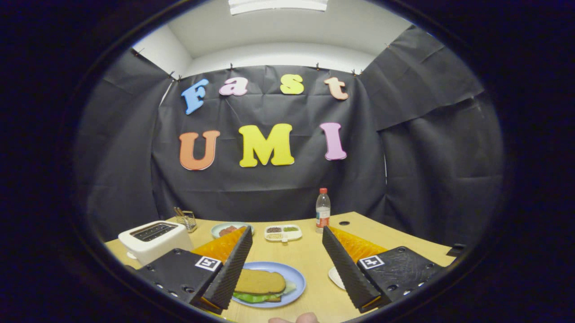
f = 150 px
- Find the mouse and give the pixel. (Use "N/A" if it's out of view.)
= N/A
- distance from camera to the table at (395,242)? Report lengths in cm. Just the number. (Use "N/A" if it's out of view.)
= 32
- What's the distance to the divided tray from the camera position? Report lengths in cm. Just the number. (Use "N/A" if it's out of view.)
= 56
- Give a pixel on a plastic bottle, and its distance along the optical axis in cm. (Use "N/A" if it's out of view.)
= (322,211), 57cm
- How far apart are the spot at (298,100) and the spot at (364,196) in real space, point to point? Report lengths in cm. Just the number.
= 98
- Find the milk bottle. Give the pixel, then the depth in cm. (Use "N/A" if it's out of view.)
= N/A
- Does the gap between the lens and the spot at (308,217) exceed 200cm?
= No
